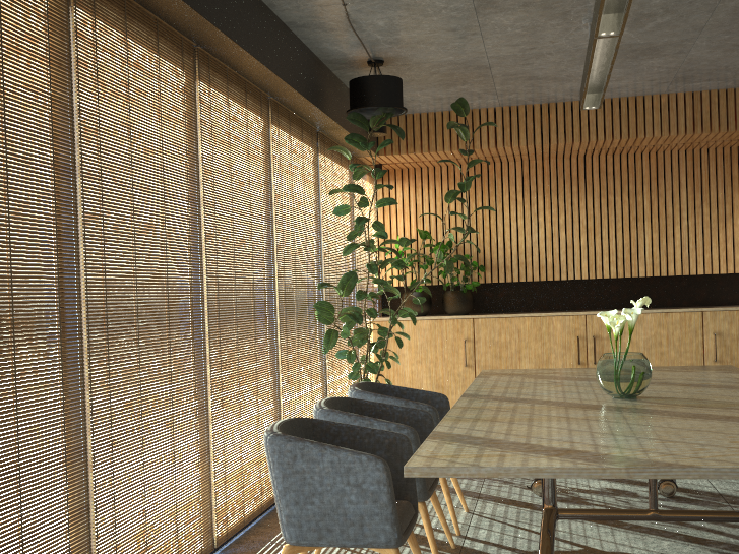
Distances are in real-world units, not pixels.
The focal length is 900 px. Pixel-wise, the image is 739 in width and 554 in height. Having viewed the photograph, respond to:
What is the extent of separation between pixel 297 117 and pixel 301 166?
1.34 feet

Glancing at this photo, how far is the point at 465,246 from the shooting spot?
10864mm

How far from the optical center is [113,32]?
4.38 meters

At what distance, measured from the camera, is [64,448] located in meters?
3.75

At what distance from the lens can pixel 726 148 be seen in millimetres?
10311

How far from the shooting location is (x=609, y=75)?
5.85 m

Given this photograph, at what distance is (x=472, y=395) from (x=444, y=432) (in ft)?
4.51

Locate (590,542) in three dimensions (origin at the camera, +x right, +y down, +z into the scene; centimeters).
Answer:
(133, 160, 539)

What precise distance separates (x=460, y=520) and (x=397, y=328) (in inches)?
178

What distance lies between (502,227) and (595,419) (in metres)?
6.80

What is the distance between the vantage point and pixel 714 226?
10.3 metres

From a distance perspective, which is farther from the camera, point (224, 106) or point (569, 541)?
point (224, 106)

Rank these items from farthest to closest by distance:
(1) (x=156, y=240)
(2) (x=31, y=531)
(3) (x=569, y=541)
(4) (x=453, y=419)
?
1. (3) (x=569, y=541)
2. (1) (x=156, y=240)
3. (4) (x=453, y=419)
4. (2) (x=31, y=531)

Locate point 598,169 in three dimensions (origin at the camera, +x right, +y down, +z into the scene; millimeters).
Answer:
(2659, -1250, 10584)

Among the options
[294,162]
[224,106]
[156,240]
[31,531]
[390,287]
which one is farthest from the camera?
[390,287]

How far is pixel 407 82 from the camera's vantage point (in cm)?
844

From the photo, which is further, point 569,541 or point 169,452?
point 569,541

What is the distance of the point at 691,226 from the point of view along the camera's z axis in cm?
1037

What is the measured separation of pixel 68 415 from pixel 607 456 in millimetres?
2310

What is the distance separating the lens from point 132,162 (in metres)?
4.52

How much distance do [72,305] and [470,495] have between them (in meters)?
3.85

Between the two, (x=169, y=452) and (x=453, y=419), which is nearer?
(x=453, y=419)

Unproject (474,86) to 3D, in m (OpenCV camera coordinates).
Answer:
(1.00, -1.81, 8.71)
